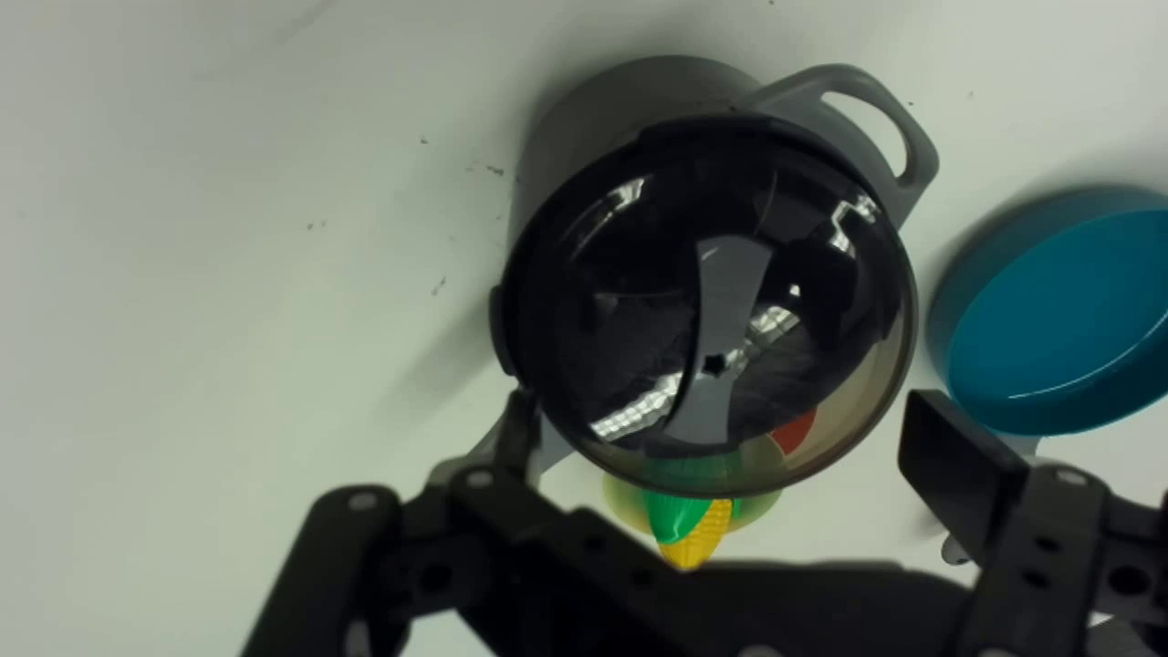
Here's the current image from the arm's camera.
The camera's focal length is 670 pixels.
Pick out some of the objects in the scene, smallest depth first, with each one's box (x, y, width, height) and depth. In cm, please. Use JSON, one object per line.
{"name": "gray pot", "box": [492, 57, 446, 440], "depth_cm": 16.5}
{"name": "blue bowl", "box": [926, 188, 242, 248], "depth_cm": 30.1}

